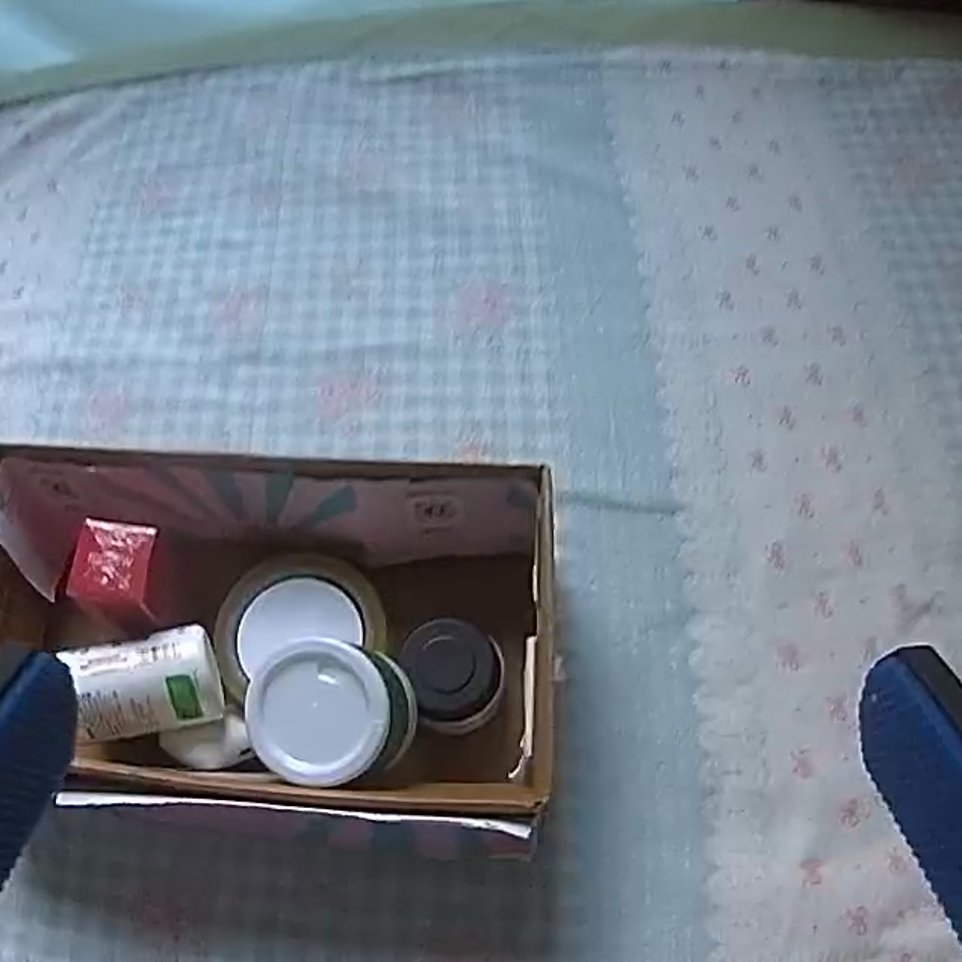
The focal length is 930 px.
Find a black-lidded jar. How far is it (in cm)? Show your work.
Location: (448, 663)
Edges: (437, 619), (473, 730)
Size in the image = sqrt((473 - 437)**2 + (730 - 619)**2) = 117 px
Physical size ~ 5.9 cm
Distance from the camera = focal length * physical size / size in the image = 930 * 5.9 / 117 = 46.9 cm
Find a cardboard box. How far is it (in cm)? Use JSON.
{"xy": [457, 540], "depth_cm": 50.3}
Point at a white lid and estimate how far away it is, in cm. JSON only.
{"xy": [313, 704], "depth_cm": 39.3}
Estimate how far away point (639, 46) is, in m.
0.745
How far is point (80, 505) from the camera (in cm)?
52.1
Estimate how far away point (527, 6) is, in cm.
80.5
